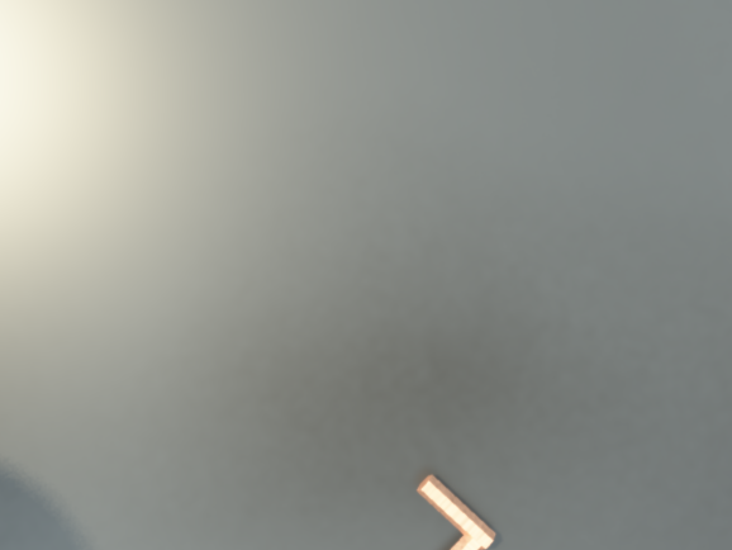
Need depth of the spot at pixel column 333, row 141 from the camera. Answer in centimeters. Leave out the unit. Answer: 19.4
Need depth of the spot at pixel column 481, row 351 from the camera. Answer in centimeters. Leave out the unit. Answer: 19.4
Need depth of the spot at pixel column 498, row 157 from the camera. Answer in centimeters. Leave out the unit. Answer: 19.4
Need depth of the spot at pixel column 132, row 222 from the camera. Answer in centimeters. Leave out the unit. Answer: 19.5
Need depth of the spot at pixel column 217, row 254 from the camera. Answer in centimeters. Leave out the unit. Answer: 19.4
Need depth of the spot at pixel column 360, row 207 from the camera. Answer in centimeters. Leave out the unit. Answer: 19.4
